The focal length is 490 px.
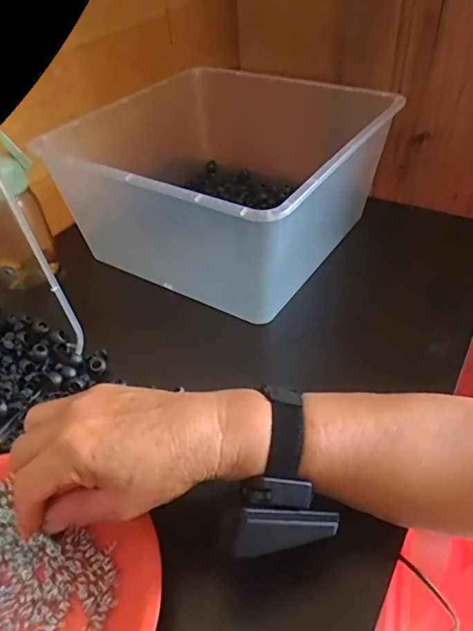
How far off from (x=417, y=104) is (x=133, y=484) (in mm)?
550

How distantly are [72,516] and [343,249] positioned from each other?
43.4cm

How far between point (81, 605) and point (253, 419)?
0.514 ft

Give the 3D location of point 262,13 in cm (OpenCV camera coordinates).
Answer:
(3.9, -45.3, 74.3)

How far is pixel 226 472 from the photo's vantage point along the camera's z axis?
0.957ft

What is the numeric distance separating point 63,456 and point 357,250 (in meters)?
0.443

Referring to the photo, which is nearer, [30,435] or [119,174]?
[30,435]

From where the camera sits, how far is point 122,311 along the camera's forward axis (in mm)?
597

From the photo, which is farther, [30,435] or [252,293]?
[252,293]

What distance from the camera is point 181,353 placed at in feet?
1.982

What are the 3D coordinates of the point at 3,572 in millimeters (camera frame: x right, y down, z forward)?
(-149, 164, 316)

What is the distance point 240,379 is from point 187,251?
0.204 meters

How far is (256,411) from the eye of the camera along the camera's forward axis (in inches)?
11.89

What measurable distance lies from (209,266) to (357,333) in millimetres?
237

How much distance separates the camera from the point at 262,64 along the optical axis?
0.813m

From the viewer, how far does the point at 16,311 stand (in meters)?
0.565

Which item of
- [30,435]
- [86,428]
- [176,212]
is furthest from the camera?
[176,212]

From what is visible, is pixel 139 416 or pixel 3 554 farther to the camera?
pixel 3 554

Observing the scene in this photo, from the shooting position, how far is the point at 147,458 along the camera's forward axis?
0.901 ft

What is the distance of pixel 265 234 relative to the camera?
1.293 feet

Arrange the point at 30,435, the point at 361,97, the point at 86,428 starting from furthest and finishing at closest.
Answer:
the point at 361,97
the point at 30,435
the point at 86,428

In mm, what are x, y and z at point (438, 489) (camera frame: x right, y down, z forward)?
(122, 105, 298)

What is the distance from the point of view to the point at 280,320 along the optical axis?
0.613 metres
